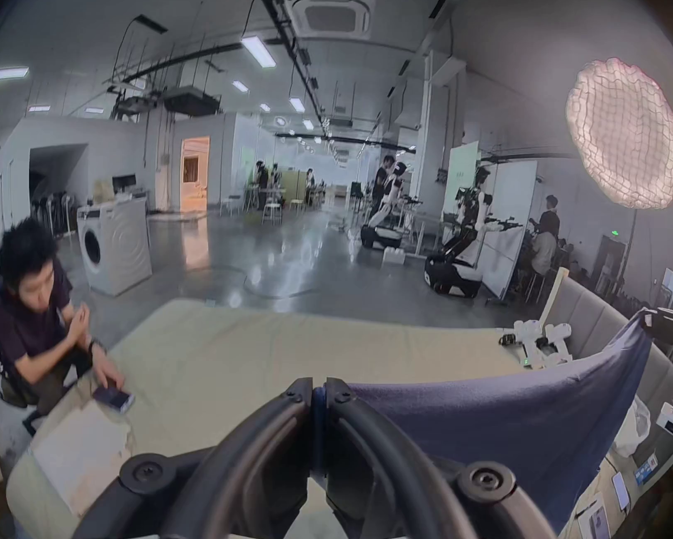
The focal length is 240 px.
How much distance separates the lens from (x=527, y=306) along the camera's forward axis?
8.359 feet

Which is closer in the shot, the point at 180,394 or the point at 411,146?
the point at 180,394

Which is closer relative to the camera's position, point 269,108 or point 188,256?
point 188,256

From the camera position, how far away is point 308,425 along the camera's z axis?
0.08 m

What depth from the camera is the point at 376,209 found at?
163.69 inches

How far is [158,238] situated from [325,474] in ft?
14.97

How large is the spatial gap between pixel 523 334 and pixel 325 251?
119.87 inches

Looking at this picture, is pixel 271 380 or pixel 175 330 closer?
pixel 271 380

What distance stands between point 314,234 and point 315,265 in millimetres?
1742

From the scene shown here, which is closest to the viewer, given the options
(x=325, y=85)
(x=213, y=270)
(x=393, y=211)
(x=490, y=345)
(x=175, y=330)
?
(x=175, y=330)

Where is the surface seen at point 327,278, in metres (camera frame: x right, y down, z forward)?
(-0.099, 0.104, 2.626)

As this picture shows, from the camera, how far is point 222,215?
18.233 feet

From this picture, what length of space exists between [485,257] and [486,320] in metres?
1.32

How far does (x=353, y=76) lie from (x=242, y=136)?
364.2 centimetres

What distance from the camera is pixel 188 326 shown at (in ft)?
2.52

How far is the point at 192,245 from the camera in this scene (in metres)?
3.19

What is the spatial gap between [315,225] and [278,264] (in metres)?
2.63

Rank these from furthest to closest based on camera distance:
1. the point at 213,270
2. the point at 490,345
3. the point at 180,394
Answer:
the point at 213,270
the point at 490,345
the point at 180,394

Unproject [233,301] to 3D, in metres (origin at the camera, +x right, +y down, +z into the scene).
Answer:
(-0.896, 0.275, 1.903)

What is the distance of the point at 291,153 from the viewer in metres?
6.45

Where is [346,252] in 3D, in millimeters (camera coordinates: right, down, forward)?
(155, -266, 3706)

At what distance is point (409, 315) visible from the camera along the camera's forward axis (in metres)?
2.06

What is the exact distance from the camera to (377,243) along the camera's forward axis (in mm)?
3868
